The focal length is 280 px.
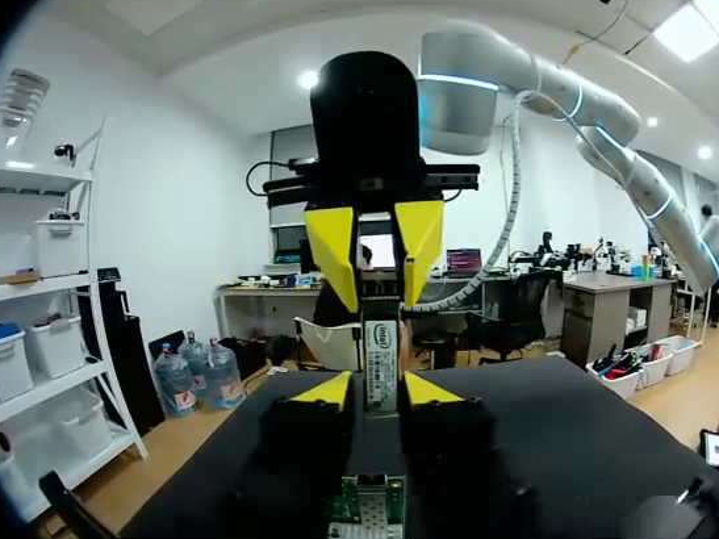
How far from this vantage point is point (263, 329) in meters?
3.267

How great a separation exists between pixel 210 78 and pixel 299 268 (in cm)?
228.4

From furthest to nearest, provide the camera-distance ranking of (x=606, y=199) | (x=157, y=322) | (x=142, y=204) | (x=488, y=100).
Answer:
(x=606, y=199) > (x=157, y=322) > (x=142, y=204) > (x=488, y=100)

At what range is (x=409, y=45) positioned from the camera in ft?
4.982

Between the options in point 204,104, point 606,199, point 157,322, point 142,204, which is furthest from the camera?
point 606,199

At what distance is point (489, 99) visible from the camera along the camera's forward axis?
24.2 cm

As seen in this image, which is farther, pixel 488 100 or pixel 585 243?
pixel 585 243

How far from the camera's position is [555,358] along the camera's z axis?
50.0 centimetres

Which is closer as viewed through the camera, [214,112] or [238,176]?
[214,112]

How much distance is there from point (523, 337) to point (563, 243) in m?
1.614

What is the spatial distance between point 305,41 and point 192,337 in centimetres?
232.3

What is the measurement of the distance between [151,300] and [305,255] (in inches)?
65.11

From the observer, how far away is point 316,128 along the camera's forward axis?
16.3cm

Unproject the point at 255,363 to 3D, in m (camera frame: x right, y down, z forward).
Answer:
(-0.959, 0.855, 2.308)

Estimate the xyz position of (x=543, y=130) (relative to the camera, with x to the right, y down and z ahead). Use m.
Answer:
(2.150, -1.660, 2.436)

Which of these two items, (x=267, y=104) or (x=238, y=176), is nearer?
(x=267, y=104)

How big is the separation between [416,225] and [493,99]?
0.859 feet

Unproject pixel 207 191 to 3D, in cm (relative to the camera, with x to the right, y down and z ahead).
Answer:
(-149.5, -75.6, 233.1)

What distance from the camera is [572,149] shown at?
91.80 inches

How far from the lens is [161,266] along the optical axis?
1807 millimetres

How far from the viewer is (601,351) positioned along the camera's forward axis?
1264mm

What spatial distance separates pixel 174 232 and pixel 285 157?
1.750 meters

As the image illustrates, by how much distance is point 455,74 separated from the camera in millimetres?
232
